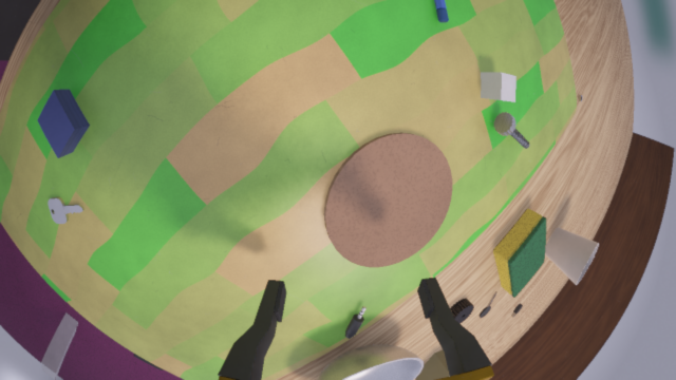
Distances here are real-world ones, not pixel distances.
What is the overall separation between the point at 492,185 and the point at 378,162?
127mm

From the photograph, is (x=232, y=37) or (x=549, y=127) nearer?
(x=232, y=37)

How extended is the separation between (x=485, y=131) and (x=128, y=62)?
0.246m

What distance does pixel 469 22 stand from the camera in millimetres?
130

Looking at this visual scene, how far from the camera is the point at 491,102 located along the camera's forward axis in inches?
6.27

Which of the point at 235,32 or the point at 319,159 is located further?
the point at 319,159

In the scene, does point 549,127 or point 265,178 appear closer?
point 265,178

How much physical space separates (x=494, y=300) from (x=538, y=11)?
392 mm

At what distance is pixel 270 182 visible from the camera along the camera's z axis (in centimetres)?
13.2

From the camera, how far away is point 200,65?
0.098 m

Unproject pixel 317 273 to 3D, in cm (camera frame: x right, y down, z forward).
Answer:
(-1.5, 5.9, 16.4)

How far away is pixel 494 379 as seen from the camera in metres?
0.509

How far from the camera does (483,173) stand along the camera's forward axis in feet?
0.595

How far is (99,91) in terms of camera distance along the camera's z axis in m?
0.080

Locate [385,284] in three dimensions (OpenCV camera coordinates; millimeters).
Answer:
(39, 79, 190)

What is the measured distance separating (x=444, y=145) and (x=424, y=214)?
0.052 meters

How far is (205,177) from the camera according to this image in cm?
11.9
